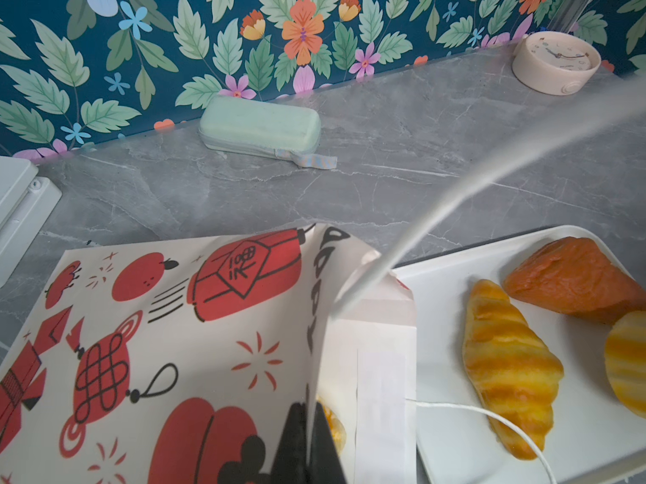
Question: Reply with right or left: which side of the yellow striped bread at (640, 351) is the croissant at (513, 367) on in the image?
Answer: left

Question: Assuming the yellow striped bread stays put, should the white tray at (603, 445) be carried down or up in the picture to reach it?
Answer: up

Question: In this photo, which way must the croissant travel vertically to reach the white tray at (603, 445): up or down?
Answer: down

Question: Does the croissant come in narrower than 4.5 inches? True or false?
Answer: true

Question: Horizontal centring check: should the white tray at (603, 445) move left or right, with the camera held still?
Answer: left

